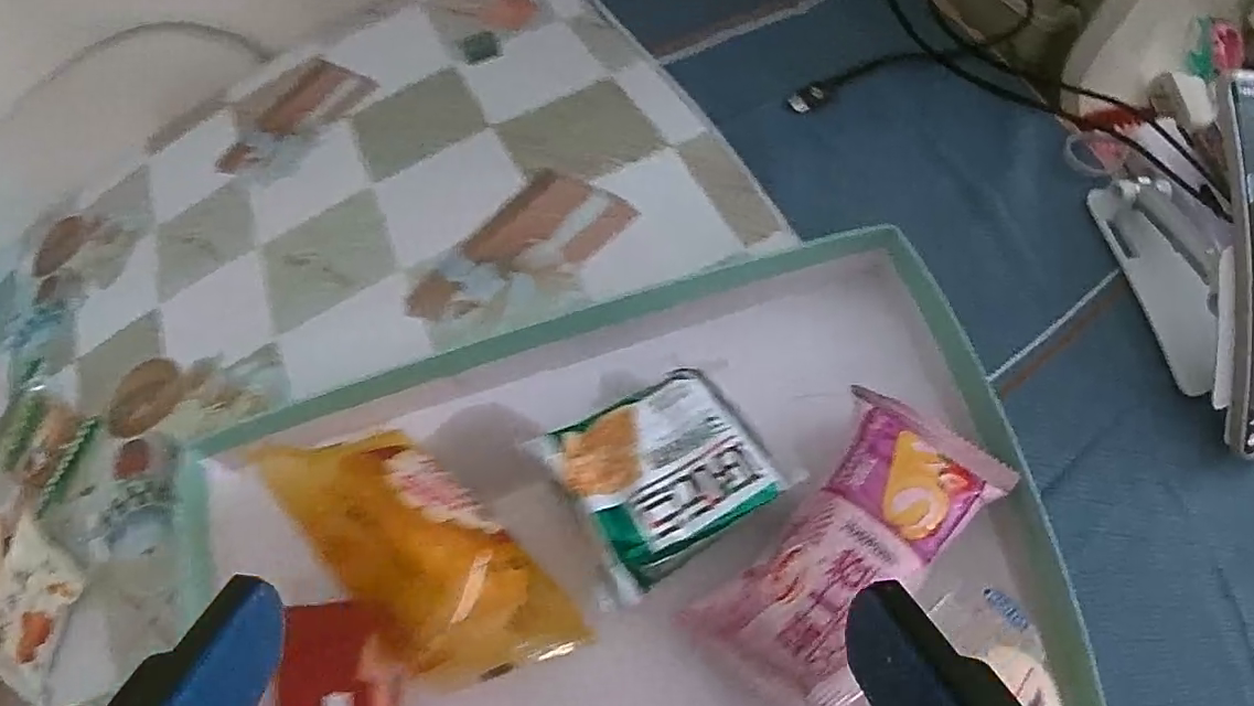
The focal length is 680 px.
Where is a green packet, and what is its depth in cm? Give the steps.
Position in the image: (666, 463)
Opposite edges: (587, 519), (745, 422)
Span in pixels = √((745 - 587)² + (519 - 422)²) = 185 px
Real span ≈ 6.0 cm
Depth = focal length × real span / span in pixels = 680 × 6.0 / 185 = 22.1 cm
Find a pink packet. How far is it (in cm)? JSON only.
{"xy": [906, 483], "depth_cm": 18.4}
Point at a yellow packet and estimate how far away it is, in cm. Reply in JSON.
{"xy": [470, 608], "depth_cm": 19.0}
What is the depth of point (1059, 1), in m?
0.28
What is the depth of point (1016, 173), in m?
0.26
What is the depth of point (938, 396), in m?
0.22
